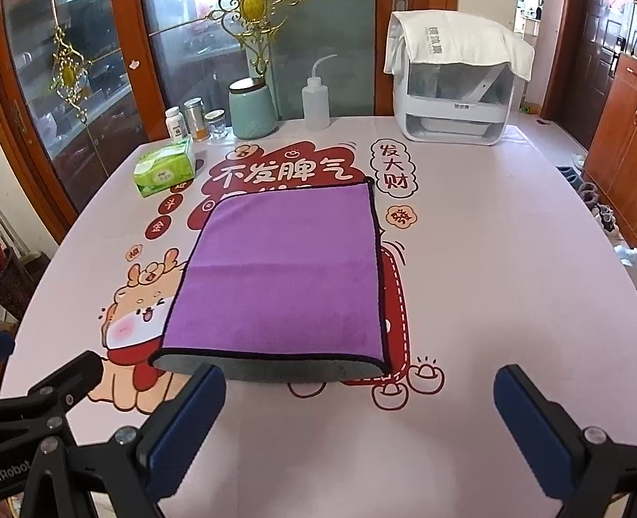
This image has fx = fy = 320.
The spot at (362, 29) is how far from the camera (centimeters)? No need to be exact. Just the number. 63
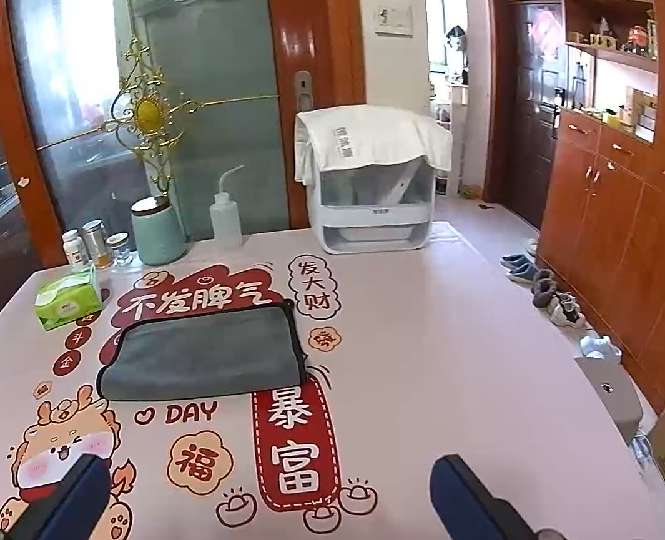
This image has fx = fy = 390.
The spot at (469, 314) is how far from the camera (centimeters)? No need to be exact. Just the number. 64
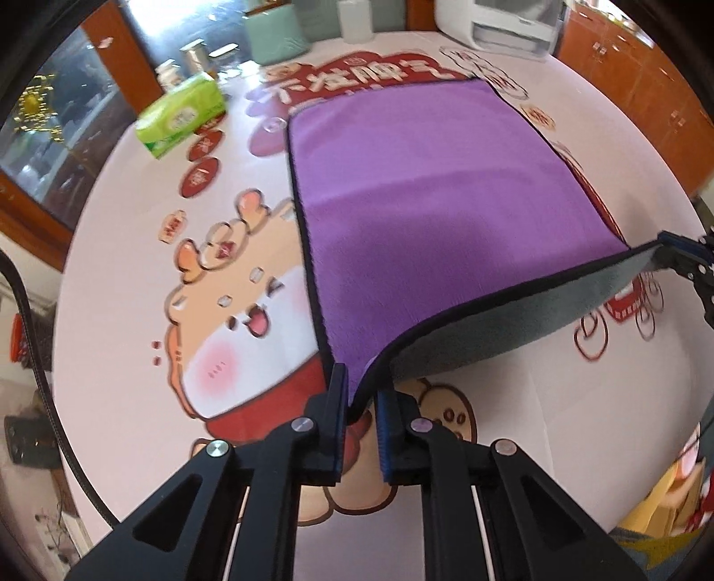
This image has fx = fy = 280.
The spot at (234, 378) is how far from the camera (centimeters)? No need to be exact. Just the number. 17
